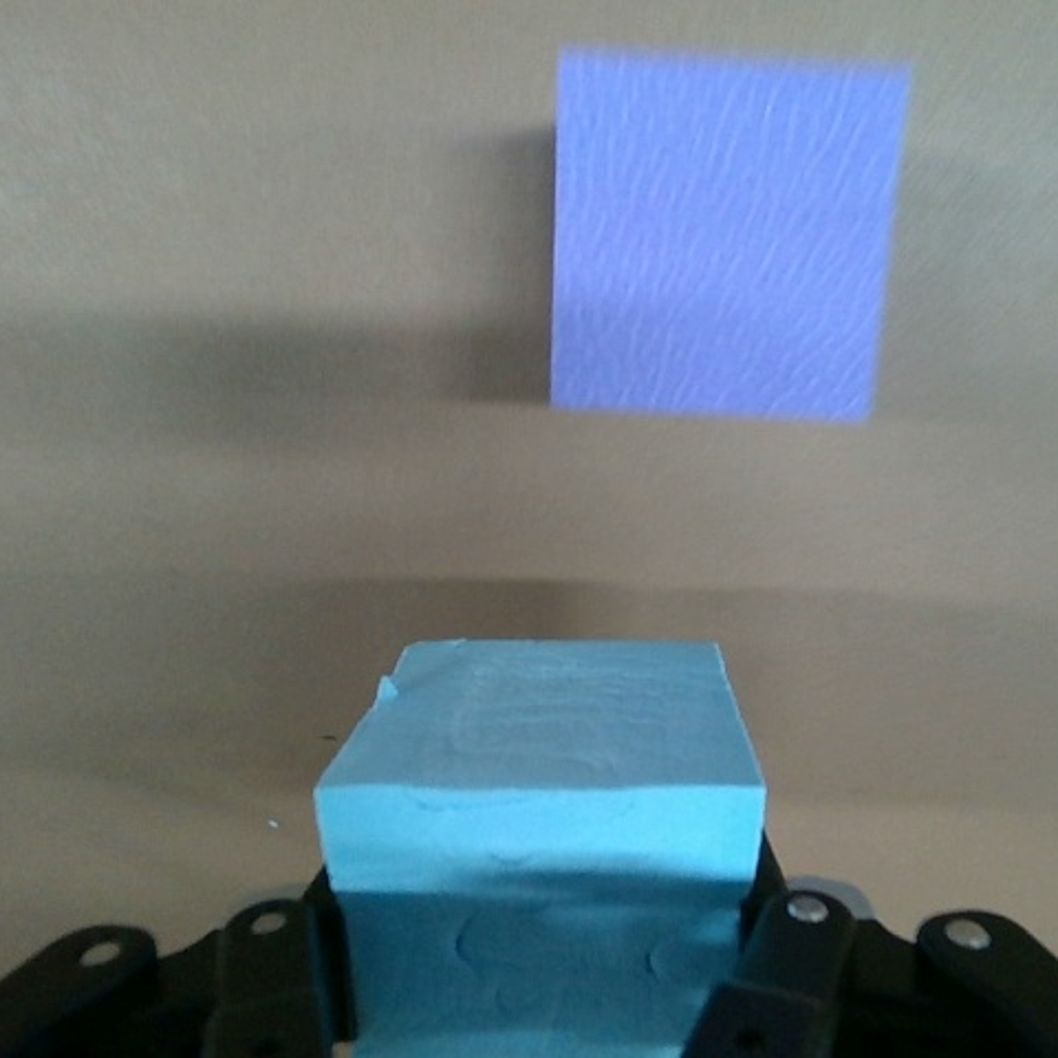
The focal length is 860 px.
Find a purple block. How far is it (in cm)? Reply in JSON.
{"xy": [735, 236], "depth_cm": 14.1}
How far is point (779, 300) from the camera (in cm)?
14.5
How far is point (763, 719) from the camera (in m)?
0.237
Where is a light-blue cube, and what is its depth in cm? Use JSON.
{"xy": [538, 829], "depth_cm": 12.0}
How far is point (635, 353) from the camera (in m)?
0.148
